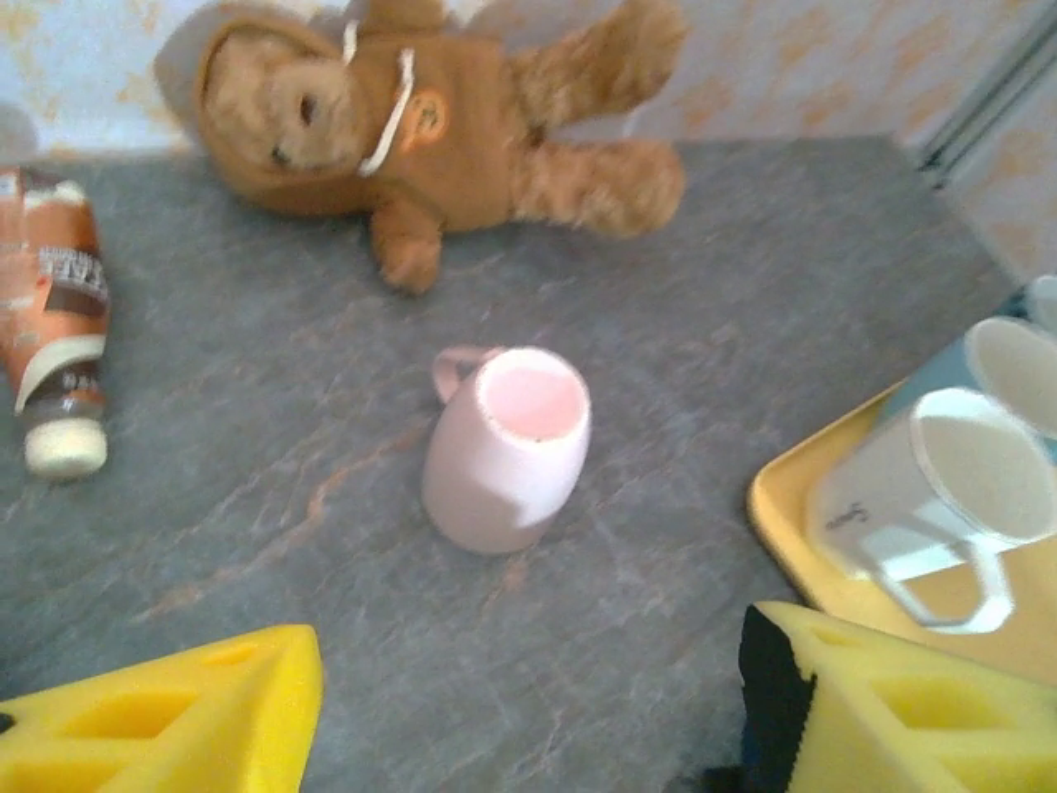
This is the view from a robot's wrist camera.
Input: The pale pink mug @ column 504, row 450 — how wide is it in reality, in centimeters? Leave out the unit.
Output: 7.8
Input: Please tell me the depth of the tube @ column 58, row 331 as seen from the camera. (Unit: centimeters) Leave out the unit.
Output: 32.1
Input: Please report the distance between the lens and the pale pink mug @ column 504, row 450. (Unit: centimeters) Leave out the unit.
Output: 28.2
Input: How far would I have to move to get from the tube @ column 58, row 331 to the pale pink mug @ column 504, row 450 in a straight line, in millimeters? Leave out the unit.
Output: 234
